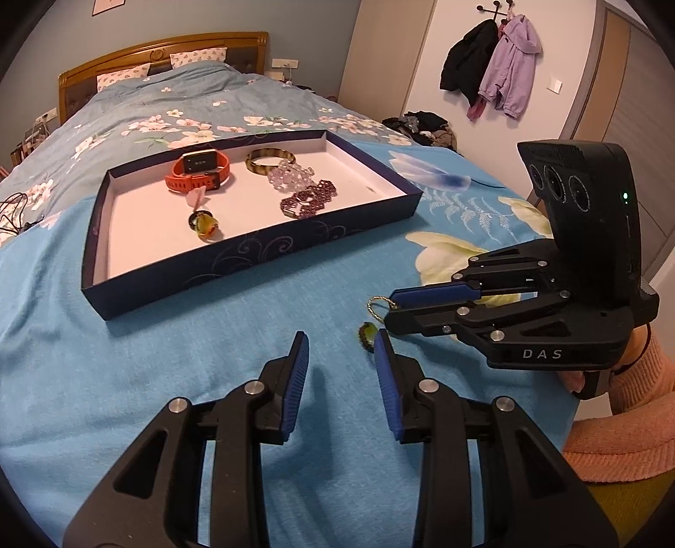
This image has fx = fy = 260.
Query: Find the distance between the point at 333,114 and the camera.
[1] 504 millimetres
[2] 879 millimetres
Result: [2] 879 millimetres
Query: Find the depth of the point at 408,261.
[1] 637 millimetres
[2] 369 millimetres
[3] 214 millimetres
Result: [3] 214 millimetres
Query: How far does the point at 201,431 lie from the point of view of this shot?
[1] 38 millimetres
[2] 105 millimetres
[3] 23 millimetres
[4] 63 millimetres
Result: [4] 63 millimetres
Query: What is the true 3D distance from the point at 333,114 to the point at 243,78?
[1] 1866 millimetres
[2] 1028 millimetres
Result: [2] 1028 millimetres
Query: Say the depth of the point at 521,372.
[1] 320 millimetres
[2] 155 millimetres
Result: [2] 155 millimetres
Query: Can you see whether the point at 243,78 or the point at 347,62 is farther from the camera?
[1] the point at 243,78
[2] the point at 347,62
Result: [2] the point at 347,62
Query: Under 270 millimetres from the camera, the point at 375,257?
[1] No
[2] Yes
Result: [2] Yes
